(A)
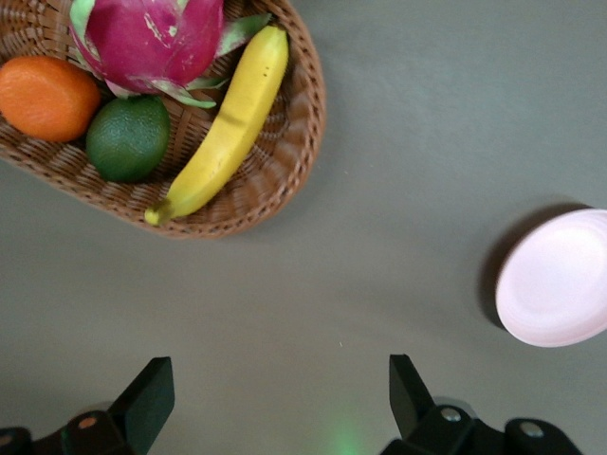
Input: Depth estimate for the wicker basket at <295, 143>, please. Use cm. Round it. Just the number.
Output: 34
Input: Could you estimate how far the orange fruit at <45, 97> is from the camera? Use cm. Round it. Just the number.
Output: 29
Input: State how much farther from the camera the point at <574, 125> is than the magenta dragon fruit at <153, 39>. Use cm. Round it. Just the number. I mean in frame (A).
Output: 16
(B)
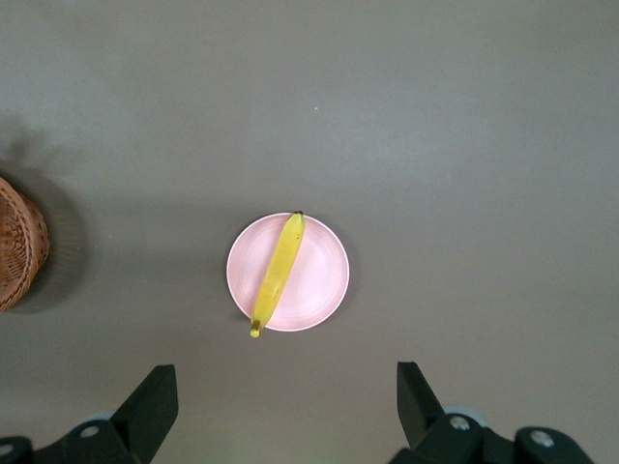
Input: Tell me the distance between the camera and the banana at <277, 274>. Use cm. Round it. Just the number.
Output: 59
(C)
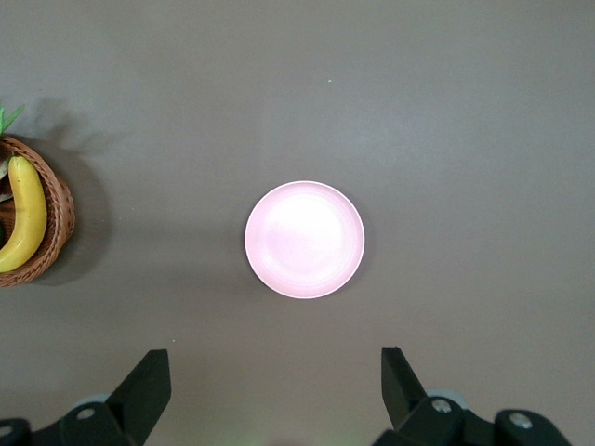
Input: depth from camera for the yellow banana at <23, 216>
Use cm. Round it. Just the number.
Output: 57
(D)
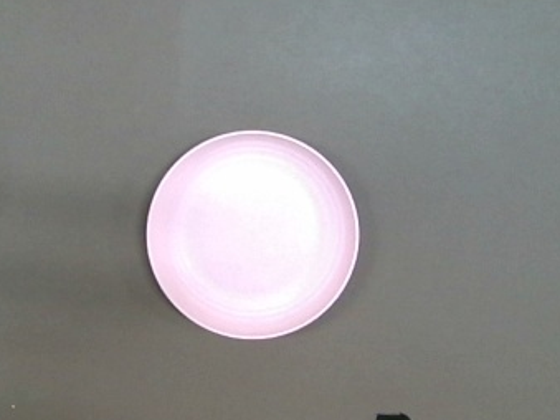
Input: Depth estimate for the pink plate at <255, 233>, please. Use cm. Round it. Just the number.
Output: 61
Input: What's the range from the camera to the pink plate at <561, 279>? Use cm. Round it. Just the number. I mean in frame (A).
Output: 48
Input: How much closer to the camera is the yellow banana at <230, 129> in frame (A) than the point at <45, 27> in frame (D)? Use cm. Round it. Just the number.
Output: 25
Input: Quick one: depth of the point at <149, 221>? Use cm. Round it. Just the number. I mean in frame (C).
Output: 62
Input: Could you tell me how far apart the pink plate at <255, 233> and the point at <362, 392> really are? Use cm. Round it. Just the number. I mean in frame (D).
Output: 19
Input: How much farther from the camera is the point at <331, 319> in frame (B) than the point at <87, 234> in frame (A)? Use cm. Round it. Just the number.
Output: 22
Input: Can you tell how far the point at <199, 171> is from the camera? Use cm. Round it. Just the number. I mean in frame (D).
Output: 59
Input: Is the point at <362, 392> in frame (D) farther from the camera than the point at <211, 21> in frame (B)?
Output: Yes
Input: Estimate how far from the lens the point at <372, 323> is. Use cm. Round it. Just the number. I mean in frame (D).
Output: 64
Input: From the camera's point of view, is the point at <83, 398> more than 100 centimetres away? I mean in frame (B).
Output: No
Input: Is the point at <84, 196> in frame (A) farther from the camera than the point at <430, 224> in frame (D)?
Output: No
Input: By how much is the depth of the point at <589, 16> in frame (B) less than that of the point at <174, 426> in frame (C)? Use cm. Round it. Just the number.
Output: 11
